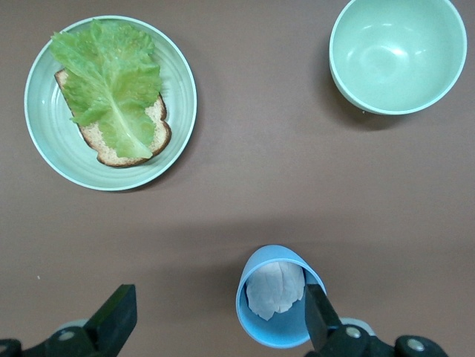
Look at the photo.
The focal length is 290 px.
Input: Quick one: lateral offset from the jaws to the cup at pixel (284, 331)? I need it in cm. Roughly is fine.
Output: Right: 5 cm
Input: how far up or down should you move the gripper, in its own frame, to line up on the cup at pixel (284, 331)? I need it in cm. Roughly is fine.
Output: Down: 9 cm
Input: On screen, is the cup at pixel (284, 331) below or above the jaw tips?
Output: Below
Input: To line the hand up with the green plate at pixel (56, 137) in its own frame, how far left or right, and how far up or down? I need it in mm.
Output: Left: 208 mm / up: 98 mm
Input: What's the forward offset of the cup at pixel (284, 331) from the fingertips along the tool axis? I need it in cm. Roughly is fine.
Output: Around 10 cm
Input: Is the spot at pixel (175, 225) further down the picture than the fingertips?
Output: No
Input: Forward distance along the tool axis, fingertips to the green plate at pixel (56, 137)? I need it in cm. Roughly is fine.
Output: Around 18 cm
